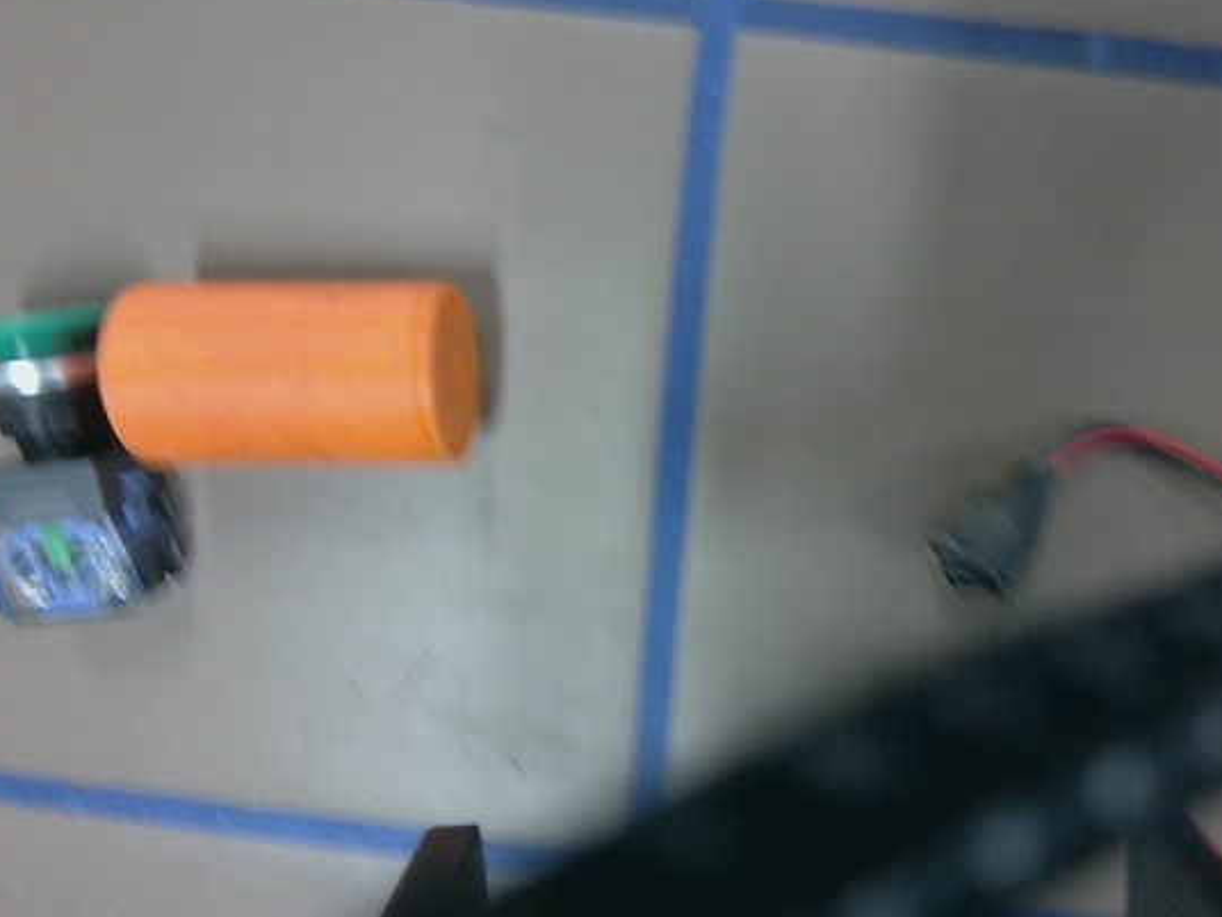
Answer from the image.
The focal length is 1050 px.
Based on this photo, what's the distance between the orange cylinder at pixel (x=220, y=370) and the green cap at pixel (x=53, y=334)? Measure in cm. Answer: Roughly 6.2 cm
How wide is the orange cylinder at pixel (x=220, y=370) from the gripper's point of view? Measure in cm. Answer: Roughly 4.5 cm
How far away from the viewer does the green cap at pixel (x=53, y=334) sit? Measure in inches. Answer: Roughly 11.2 in
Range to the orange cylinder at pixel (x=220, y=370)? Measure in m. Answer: Roughly 0.260 m
